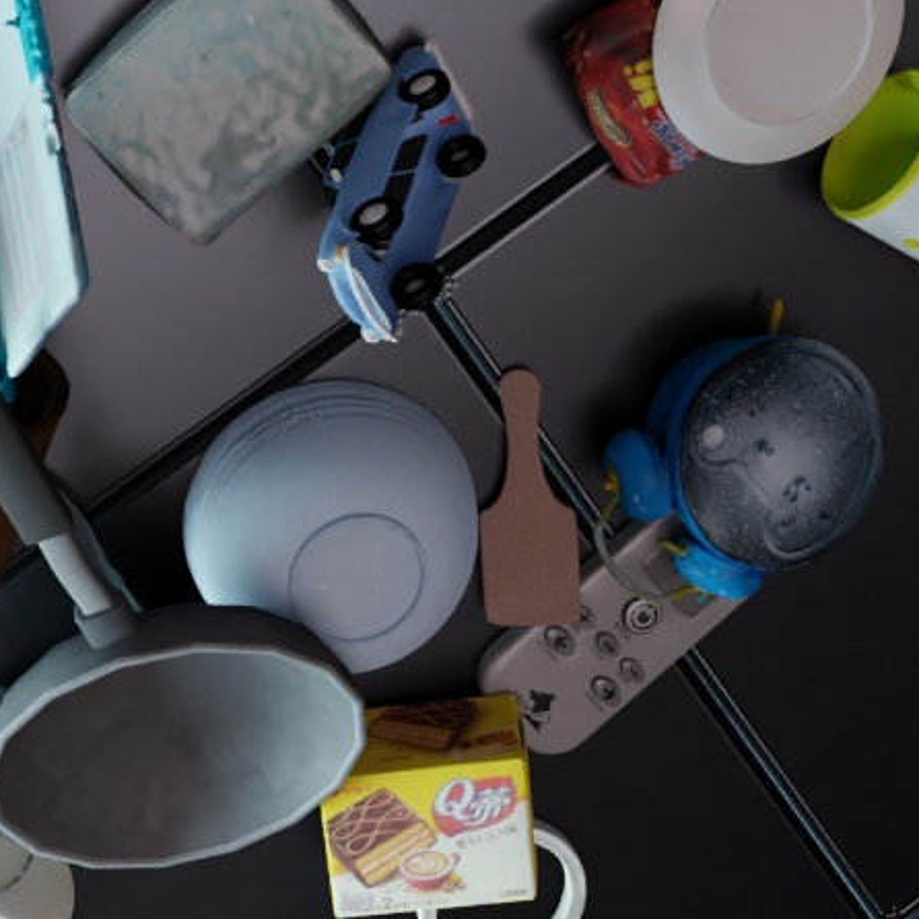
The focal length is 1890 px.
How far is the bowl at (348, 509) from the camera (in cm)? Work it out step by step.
Edges: (182, 526), (477, 526)
True size parallel to the image plane ≈ 14.4 cm
Apparent size = 477 − 182 = 295 px
Depth = focal length × true size / apparent size = 1890 × 14.4 / 295 = 92.3 cm
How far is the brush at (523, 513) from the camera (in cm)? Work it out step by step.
Edges: (530, 369), (530, 627)
True size parallel to the image plane ≈ 13.2 cm
Apparent size = 627 − 369 = 258 px
Depth = focal length × true size / apparent size = 1890 × 13.2 / 258 = 96.7 cm
